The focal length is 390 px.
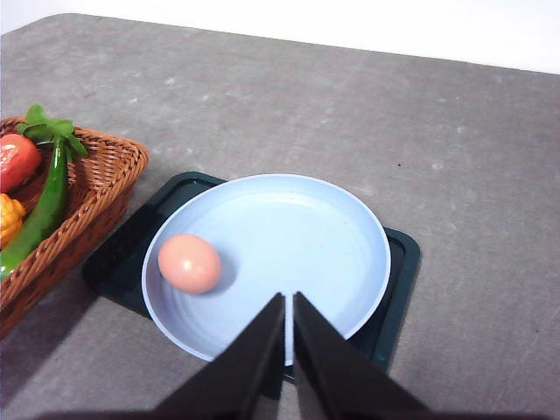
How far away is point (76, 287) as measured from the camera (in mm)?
344

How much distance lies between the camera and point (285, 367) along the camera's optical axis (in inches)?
4.33

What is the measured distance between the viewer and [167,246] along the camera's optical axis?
0.31 metres

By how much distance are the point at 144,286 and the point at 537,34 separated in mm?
624

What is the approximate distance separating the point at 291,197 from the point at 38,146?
0.26 meters

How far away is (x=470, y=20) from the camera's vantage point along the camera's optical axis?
593mm

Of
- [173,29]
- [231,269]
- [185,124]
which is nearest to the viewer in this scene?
[231,269]

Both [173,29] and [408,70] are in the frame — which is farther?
[173,29]

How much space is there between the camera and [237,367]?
0.257 ft

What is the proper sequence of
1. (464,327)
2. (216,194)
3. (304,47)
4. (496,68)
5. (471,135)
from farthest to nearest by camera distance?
(304,47)
(496,68)
(471,135)
(216,194)
(464,327)

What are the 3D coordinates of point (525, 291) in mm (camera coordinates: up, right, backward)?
(-68, 196, -328)

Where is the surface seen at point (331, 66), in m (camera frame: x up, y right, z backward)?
(0.229, 0.070, -0.636)

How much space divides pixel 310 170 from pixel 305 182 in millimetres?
65

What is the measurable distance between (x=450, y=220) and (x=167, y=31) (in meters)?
0.65

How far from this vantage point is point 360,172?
17.48 inches

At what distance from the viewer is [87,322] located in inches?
12.57

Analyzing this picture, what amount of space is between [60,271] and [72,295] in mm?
22

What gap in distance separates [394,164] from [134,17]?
0.66 metres

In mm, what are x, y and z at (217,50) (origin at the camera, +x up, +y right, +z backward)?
(277, -122, -693)

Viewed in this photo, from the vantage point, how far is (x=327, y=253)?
34.9cm

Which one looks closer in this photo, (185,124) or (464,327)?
(464,327)

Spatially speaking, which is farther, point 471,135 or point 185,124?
point 185,124

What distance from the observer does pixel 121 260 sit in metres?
0.36
